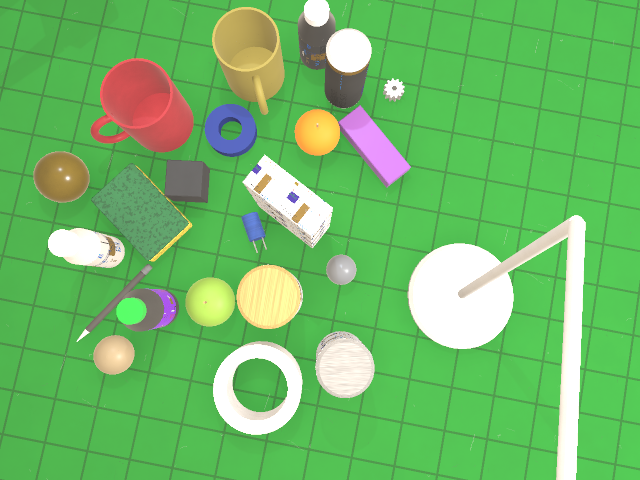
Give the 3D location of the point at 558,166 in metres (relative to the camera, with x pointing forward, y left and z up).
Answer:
(0.761, -0.329, 0.101)

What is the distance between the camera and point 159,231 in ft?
2.370

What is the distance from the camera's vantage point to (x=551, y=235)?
0.461 m

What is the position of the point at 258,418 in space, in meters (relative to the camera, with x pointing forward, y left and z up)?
(0.691, 0.077, -0.224)

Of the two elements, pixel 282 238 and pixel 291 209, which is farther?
pixel 282 238

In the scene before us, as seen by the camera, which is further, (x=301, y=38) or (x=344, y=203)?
(x=344, y=203)

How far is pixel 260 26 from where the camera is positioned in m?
0.707

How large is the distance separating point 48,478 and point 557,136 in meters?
0.822

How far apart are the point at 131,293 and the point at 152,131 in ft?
0.645

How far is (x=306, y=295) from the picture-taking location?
0.743 metres

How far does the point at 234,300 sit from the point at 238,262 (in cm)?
5.9

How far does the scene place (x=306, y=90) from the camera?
769 millimetres

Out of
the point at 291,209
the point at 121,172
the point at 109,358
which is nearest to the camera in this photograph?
the point at 291,209

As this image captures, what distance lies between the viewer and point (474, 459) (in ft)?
2.374

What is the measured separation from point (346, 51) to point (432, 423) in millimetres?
483

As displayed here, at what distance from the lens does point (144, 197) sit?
727 mm

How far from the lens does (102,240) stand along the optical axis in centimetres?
67.4
